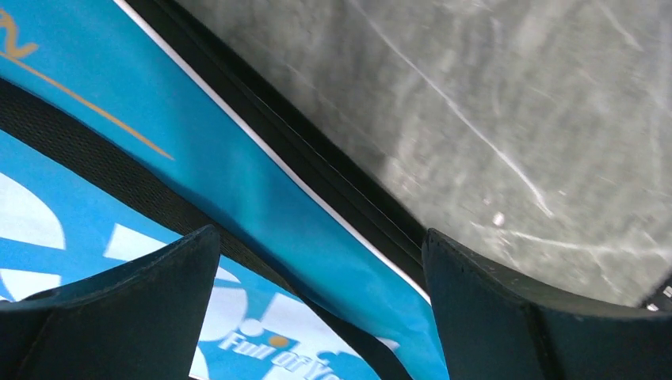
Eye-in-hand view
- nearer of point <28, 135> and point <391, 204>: point <28, 135>
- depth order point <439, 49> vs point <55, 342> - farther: point <439, 49>
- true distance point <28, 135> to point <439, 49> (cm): 18.5
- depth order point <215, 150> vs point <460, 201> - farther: point <460, 201>
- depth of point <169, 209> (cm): 16.1
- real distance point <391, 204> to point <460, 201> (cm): 4.0
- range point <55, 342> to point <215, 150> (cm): 9.8
